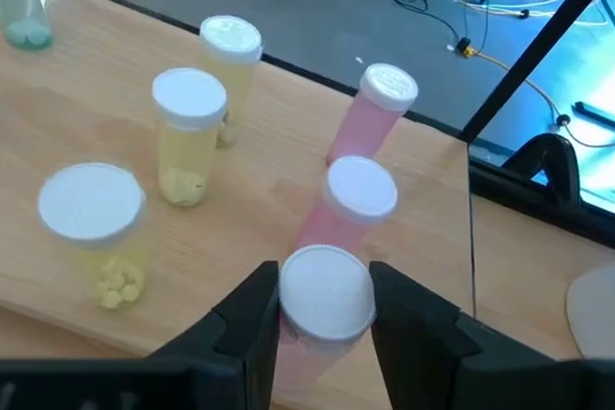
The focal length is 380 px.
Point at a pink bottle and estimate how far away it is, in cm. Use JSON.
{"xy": [386, 95], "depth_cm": 17.5}
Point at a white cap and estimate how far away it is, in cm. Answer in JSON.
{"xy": [188, 89], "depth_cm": 13.3}
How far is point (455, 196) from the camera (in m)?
0.228
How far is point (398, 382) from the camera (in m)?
0.087
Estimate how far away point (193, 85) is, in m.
0.135
